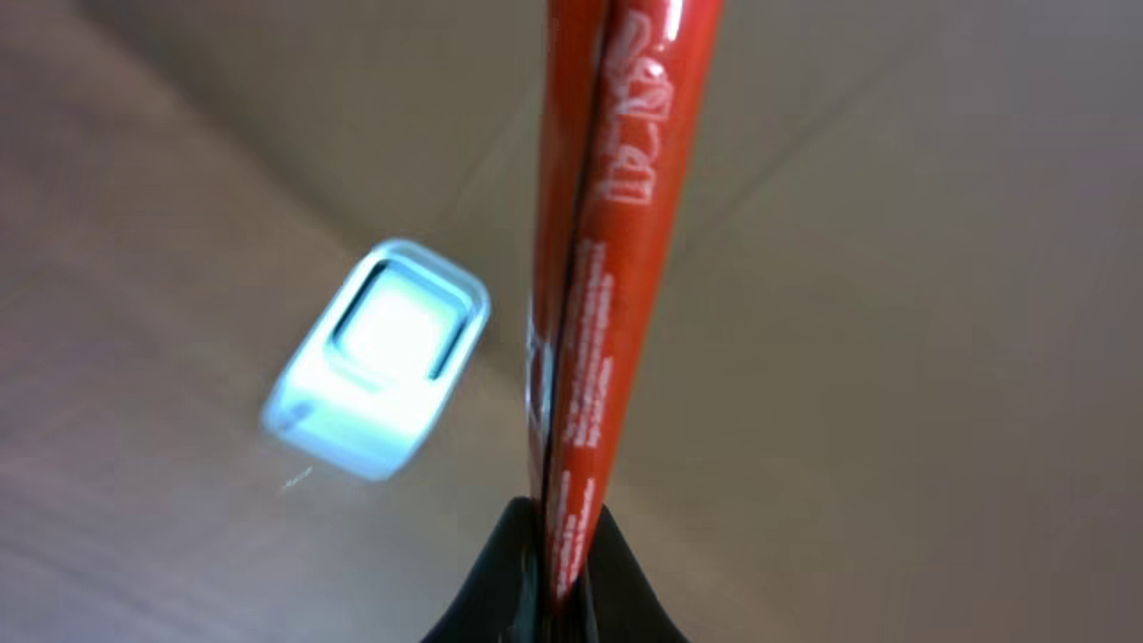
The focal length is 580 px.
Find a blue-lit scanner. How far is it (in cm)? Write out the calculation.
Position in the image: (367, 381)
Edges: (323, 457), (438, 256)
Apparent span = √((438 − 323)² + (457 − 256)²) = 232 px
Physical span ≈ 15.2 cm
Depth = focal length × physical span ÷ apparent span = 580 × 15.2 ÷ 232 = 38.0 cm
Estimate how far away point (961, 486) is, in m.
0.38
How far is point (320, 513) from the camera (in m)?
0.35
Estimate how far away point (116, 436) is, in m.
0.32
